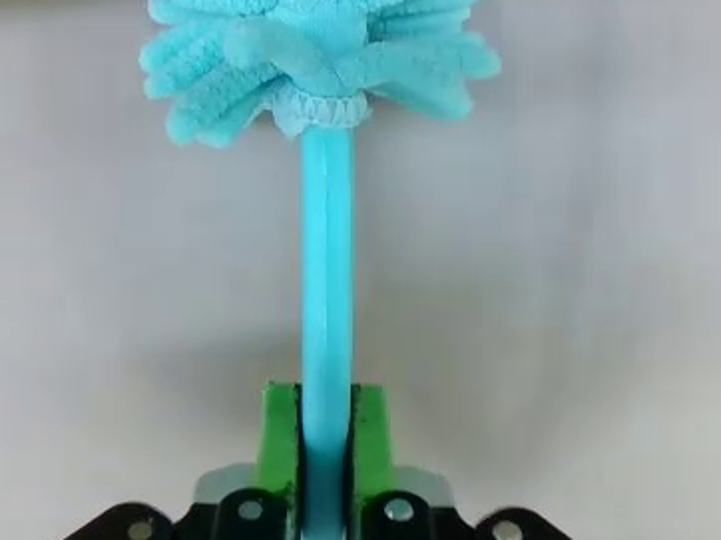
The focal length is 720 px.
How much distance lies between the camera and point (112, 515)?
0.099 metres

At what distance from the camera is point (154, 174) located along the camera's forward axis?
210mm

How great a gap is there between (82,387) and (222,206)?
0.078m

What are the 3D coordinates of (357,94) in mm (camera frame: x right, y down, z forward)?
(0, -31, 127)

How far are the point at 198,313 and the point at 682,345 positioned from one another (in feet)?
0.510

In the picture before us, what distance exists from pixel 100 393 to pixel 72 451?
0.026 meters

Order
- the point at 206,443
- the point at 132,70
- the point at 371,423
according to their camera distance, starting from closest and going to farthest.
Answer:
the point at 371,423 < the point at 132,70 < the point at 206,443

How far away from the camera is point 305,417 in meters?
0.132

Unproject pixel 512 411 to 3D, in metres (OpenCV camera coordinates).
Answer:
(0.049, 0.045, 0.223)

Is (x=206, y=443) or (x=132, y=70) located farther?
(x=206, y=443)

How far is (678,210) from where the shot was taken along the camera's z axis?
210 mm

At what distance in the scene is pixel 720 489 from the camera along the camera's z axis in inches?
9.03

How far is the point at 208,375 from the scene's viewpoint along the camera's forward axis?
0.222 metres

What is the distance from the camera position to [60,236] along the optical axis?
0.701ft

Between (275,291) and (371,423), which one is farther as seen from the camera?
(275,291)

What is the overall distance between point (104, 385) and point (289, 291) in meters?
0.070

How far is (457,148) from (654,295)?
79 mm

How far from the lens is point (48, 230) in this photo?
213 mm

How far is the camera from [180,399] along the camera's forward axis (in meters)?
0.224

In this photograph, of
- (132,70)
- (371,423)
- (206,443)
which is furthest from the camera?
(206,443)

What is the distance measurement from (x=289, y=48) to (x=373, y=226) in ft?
0.317

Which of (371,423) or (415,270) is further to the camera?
(415,270)

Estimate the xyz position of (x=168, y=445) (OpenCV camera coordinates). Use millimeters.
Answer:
(-62, 59, 227)
